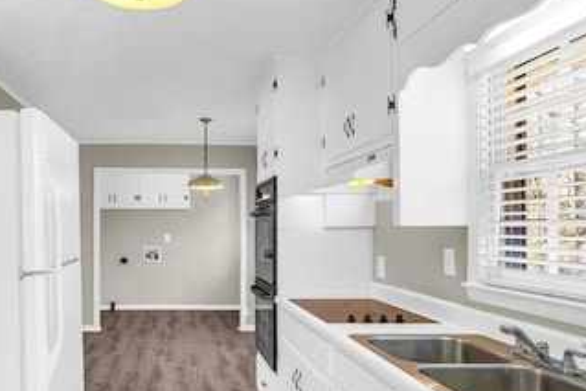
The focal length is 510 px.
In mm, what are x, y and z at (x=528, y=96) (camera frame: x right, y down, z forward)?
(811, -351, 2099)

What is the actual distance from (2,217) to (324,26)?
206 cm

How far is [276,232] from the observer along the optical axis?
3362 millimetres

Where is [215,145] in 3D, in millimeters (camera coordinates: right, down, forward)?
(-1080, -669, 6932)

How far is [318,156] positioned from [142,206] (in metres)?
4.48

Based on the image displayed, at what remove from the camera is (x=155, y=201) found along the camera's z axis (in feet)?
23.6

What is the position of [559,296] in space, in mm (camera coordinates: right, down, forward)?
(847, 340, 1918)

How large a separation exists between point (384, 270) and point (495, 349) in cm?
126

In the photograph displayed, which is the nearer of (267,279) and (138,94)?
(267,279)

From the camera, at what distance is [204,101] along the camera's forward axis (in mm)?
4598

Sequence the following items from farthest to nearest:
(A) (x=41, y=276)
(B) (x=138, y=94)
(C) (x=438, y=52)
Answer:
(B) (x=138, y=94)
(C) (x=438, y=52)
(A) (x=41, y=276)

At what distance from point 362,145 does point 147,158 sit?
4604 mm

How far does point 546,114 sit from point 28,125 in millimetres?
1780

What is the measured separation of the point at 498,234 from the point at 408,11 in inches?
37.4

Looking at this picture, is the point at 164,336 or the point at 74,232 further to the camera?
the point at 164,336

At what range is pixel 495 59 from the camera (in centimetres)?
222

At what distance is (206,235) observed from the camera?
299 inches

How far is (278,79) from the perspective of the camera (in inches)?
135

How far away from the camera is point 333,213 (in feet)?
11.0

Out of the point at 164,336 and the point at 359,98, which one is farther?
the point at 164,336

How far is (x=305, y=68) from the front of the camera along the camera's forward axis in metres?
3.45

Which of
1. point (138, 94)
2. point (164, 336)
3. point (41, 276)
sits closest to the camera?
point (41, 276)

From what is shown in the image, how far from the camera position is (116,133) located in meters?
5.96
